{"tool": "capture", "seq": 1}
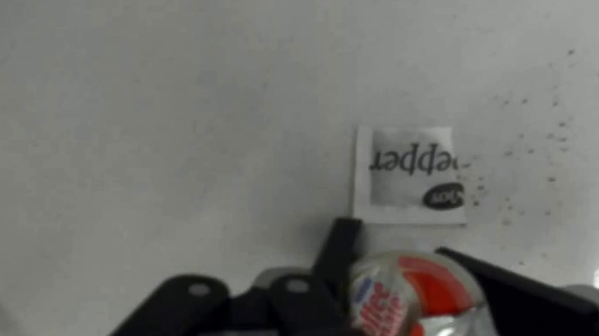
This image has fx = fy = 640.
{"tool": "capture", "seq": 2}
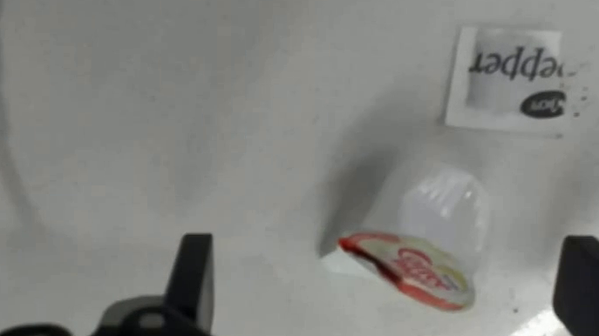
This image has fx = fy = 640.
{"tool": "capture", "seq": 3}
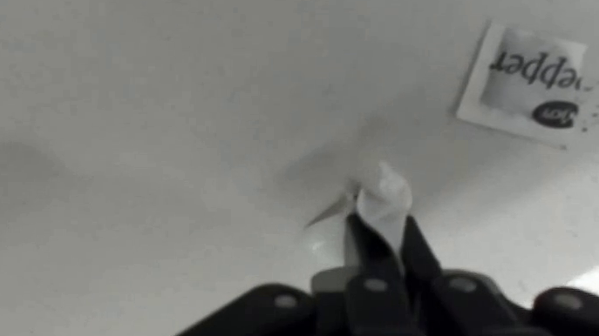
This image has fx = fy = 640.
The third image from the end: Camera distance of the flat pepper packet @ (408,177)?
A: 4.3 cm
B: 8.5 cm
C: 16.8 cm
C
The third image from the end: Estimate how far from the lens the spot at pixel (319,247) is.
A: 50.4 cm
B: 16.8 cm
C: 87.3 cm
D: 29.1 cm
B
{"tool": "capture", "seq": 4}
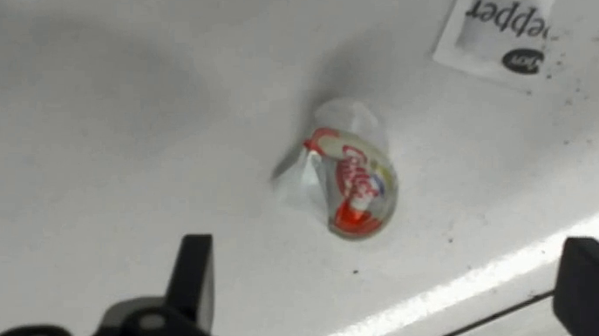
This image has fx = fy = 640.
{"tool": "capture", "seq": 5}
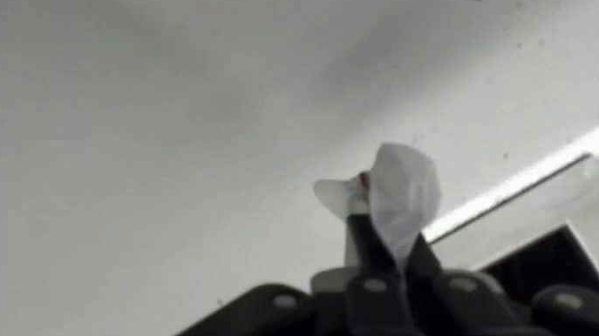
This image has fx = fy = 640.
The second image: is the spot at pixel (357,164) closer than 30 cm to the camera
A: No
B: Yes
B
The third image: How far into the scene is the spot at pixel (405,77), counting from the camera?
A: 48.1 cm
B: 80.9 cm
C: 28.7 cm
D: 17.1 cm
D
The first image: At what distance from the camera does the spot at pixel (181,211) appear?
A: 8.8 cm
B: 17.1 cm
B
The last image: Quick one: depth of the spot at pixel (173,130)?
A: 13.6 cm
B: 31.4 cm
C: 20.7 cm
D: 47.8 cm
C
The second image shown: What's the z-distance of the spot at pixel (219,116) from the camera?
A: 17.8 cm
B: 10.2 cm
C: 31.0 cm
A
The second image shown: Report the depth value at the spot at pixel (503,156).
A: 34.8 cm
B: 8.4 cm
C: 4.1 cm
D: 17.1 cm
D
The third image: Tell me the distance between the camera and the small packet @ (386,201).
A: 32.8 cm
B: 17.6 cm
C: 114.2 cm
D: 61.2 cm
B
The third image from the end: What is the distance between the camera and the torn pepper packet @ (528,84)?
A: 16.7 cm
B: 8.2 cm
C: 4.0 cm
A
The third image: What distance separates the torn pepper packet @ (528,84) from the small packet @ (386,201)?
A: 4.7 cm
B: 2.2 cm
A
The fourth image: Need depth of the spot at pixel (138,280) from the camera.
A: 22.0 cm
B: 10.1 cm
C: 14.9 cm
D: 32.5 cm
A
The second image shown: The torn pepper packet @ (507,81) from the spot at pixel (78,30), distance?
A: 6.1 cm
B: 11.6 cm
B
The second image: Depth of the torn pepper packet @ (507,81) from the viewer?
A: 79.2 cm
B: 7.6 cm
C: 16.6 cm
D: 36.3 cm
C
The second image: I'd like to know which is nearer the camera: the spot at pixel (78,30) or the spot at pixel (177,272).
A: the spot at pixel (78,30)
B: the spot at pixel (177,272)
B
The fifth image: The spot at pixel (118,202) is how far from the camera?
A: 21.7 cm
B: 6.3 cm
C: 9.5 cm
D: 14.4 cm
A
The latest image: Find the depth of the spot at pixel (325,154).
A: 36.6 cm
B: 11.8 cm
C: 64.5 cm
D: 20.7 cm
D
